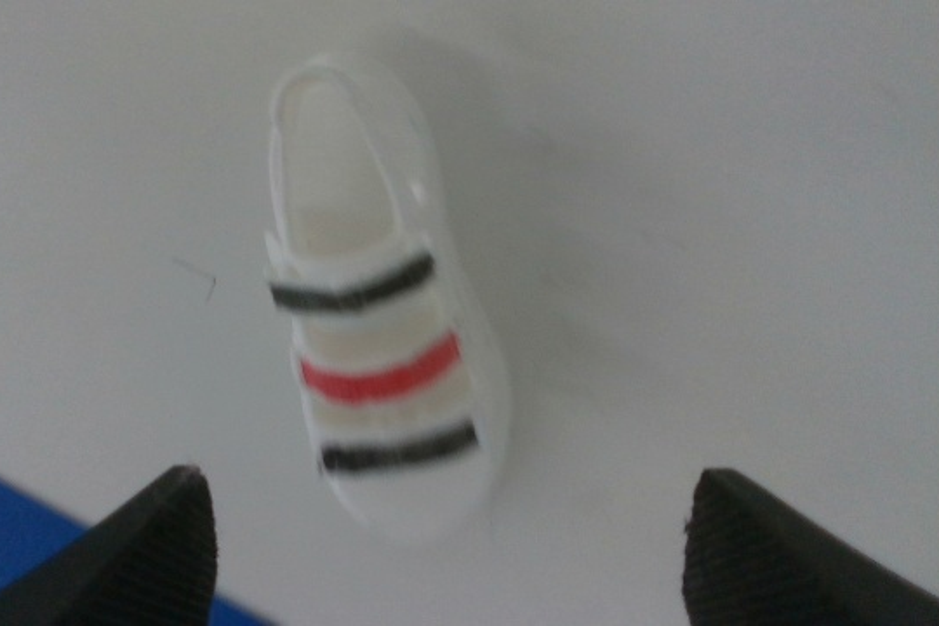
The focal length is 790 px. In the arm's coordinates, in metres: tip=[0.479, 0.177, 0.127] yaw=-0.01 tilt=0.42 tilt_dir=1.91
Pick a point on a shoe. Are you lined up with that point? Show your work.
Shoe: at (402, 379)
Spot straight below the gripper: (488, 438)
Offset right in the image ≈ -0.021 m
Offset up in the image ≈ 0.017 m
Image right, in the arm's axes = (cos(yaw), sin(yaw)) = (cos(-0.01), sin(-0.01)) = (1.000, -0.010)
Image up, in the arm's axes = (-sin(yaw), cos(yaw)) = (0.010, 1.000)
Move = offset right × image right + offset up × image up = -0.021 × (1.000, -0.010) + 0.017 × (0.010, 1.000) = (-0.021, 0.017) m
New position = tip + move = (0.479, 0.177) + (-0.021, 0.017) = (0.458, 0.194) m
Distance to move = √((-0.021)² + 0.017²) = 0.027 m
Lined up (within 0.02 m)? 0.027 ≥ 0.02, so no
